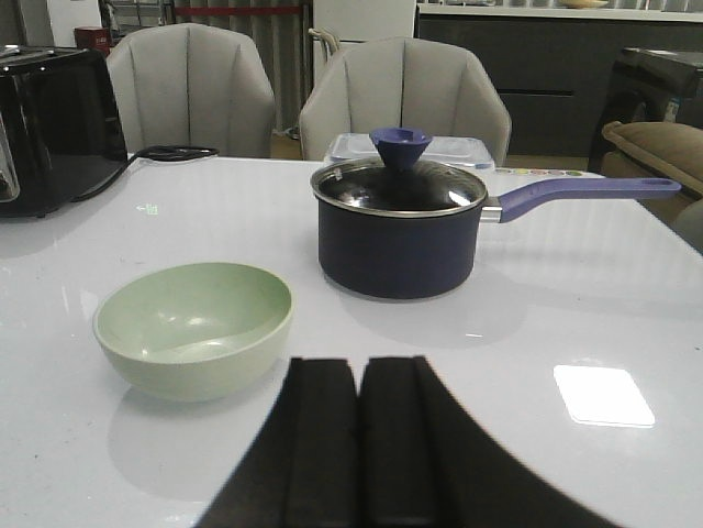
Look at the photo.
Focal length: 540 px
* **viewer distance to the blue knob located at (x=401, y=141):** 0.498 metres
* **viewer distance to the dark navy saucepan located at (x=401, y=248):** 0.472 metres
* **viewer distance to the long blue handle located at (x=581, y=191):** 0.506 metres
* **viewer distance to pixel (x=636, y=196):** 0.504 metres
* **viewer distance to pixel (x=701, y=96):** 1.613 metres
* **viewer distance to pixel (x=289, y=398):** 0.097 metres
